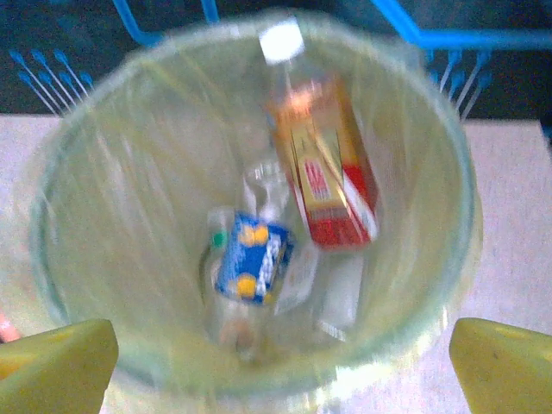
How far forward is the bottle at (316, 140), measured from the fingertips along where the gripper points? Measure in cm.
=> 17.8cm
sideways + vertical offset from gripper axis to the bottle at (316, 140)
Measure in cm.
=> Right 2.7cm, up 0.9cm
